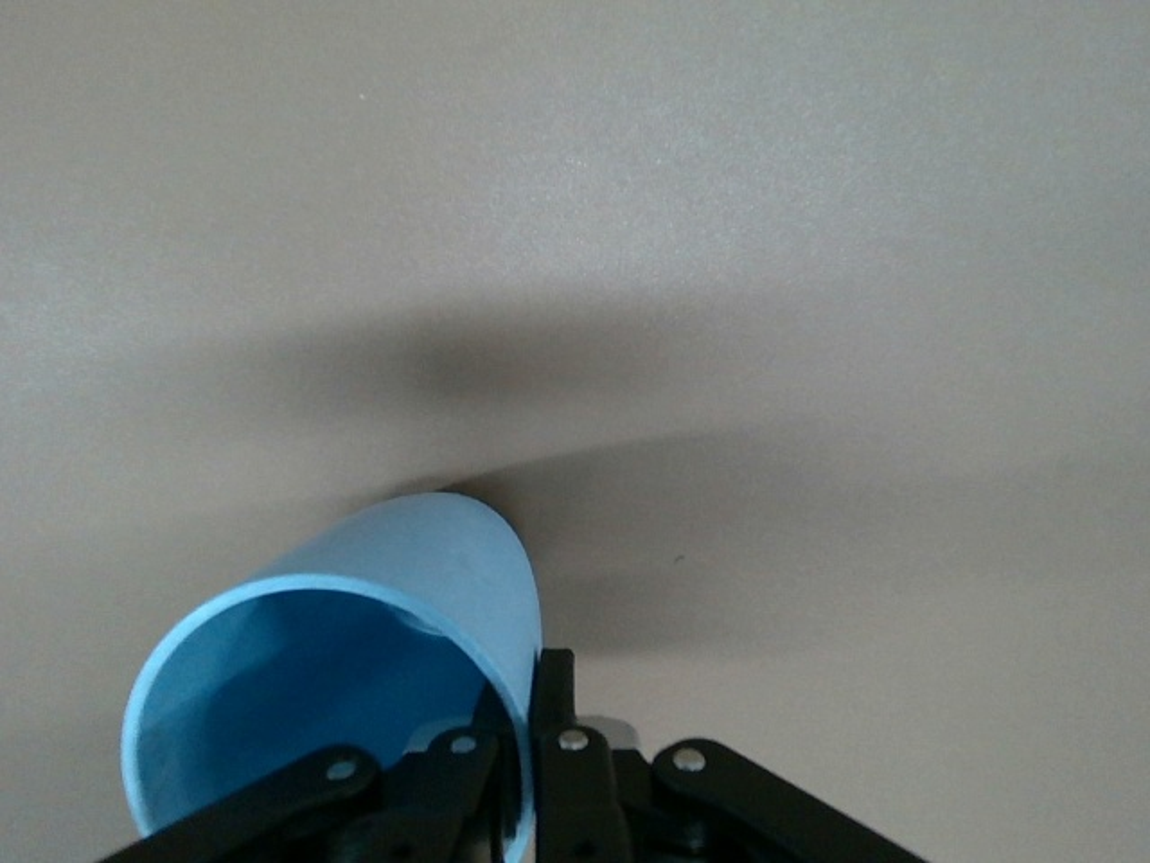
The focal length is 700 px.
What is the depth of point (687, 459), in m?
0.226
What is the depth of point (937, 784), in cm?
25.1
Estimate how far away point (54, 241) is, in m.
0.215
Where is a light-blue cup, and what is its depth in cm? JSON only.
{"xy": [369, 639], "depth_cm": 21.6}
